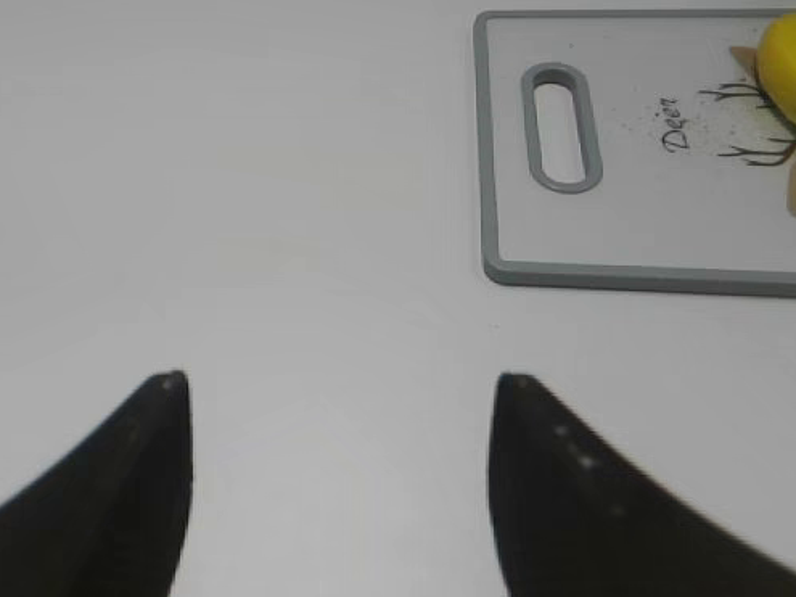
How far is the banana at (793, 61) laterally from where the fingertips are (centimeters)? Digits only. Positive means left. -25.9
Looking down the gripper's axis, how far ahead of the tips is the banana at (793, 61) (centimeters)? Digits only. 35.3
